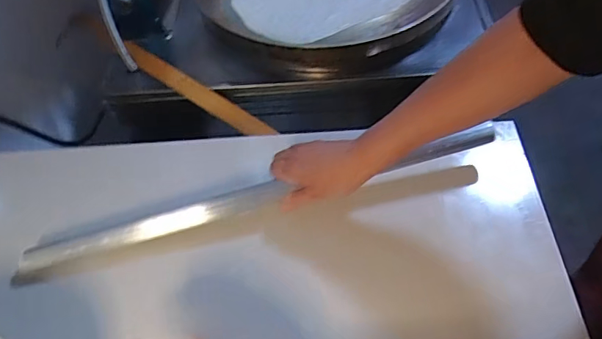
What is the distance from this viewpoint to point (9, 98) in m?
0.929

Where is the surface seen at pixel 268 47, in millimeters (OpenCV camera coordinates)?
(-60, -223, 853)

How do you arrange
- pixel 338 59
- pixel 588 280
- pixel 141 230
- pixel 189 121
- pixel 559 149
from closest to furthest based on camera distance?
pixel 141 230 → pixel 588 280 → pixel 338 59 → pixel 189 121 → pixel 559 149

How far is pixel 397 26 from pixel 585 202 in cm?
83.5

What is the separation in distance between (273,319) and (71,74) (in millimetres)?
729

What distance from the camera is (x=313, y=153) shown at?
1.846 feet

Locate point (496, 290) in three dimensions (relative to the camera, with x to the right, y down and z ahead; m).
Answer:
(0.222, 0.138, 0.529)

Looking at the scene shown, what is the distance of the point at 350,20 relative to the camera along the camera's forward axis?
937 millimetres

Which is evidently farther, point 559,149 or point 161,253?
point 559,149

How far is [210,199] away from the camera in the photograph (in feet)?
1.946

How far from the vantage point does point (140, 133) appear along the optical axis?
3.545 feet

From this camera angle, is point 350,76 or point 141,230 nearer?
point 141,230

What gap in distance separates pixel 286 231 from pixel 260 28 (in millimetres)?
495

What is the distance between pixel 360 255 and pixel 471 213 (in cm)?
15.1

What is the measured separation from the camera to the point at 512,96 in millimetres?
445

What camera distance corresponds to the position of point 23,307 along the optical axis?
55.8cm

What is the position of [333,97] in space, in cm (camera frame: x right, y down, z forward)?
(6.3, -13.9, 90.1)

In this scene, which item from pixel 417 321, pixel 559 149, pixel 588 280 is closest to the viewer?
pixel 417 321

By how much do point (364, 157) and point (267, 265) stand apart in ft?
0.600

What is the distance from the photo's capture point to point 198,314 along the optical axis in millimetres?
550

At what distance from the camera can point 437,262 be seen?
56.3 cm

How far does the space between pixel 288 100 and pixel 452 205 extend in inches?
16.53
